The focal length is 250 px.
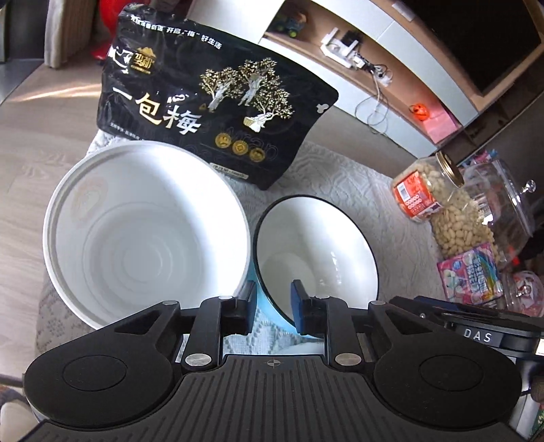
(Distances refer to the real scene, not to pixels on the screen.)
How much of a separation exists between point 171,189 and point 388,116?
6.150 ft

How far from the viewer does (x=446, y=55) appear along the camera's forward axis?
121.6 cm

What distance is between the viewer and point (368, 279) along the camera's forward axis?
252 mm

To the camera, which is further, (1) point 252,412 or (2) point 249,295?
(2) point 249,295

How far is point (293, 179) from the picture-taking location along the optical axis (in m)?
0.368

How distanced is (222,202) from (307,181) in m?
0.209

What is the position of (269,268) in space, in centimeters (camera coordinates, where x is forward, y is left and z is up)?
(27.5, 0.4, -4.8)

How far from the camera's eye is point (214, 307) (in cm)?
9.1

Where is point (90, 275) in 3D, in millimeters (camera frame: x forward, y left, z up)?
(180, 161, -46)

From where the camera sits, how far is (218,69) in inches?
7.71

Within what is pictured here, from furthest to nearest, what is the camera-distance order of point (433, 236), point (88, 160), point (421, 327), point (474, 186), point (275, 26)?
point (275, 26) → point (433, 236) → point (474, 186) → point (88, 160) → point (421, 327)

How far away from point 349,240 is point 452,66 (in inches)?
80.28

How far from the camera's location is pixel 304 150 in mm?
418

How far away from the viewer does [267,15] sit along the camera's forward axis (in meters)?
1.035

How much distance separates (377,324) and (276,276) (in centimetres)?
19.9

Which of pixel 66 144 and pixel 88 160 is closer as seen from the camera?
pixel 88 160

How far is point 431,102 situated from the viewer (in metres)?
1.761

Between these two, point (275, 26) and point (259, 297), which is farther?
point (275, 26)

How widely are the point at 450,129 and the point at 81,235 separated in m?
2.351

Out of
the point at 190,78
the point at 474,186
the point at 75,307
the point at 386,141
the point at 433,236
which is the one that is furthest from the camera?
the point at 386,141

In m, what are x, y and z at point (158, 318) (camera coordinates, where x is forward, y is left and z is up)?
(0.078, 0.040, -0.033)

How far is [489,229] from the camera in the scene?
42.9 centimetres

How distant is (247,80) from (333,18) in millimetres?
1690
